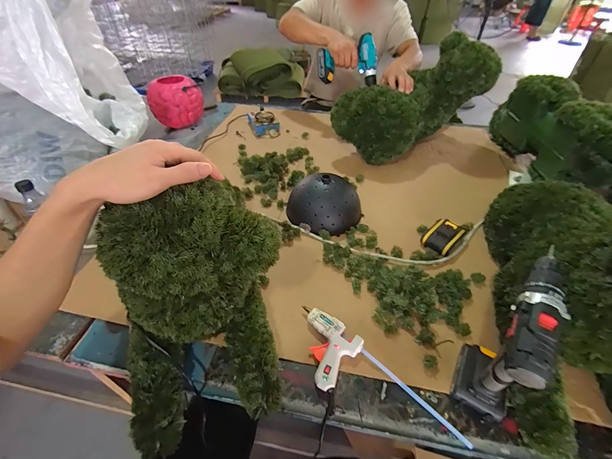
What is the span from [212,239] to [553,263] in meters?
0.489

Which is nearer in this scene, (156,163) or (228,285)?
(156,163)

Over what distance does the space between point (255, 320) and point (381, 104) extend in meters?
0.755

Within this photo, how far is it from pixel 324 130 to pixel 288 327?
89.8cm

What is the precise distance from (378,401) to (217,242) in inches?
14.94

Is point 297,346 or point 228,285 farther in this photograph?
point 297,346

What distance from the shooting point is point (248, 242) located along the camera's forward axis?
1.312 feet

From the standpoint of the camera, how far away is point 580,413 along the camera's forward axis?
497mm

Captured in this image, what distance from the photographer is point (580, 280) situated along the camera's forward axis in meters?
0.459

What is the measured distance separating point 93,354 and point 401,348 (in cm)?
57.3

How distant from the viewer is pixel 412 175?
1012mm

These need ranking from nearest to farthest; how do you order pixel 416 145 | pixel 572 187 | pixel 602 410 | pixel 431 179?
pixel 602 410 → pixel 572 187 → pixel 431 179 → pixel 416 145

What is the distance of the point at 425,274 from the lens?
0.653 meters

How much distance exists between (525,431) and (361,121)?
83.5cm

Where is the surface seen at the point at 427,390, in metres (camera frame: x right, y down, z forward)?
(0.212, 0.280, 0.511)

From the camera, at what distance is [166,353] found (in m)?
0.488

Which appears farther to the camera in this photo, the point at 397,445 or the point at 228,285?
the point at 397,445

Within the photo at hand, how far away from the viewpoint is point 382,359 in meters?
0.550

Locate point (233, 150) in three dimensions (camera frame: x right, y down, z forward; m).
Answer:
(-0.274, -0.297, 1.110)

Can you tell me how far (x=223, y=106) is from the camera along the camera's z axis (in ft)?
4.789

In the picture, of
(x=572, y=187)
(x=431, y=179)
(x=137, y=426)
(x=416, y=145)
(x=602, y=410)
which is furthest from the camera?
(x=416, y=145)

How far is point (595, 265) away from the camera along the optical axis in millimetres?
449

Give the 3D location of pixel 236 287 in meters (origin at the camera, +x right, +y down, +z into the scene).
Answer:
(-0.120, 0.101, 0.508)
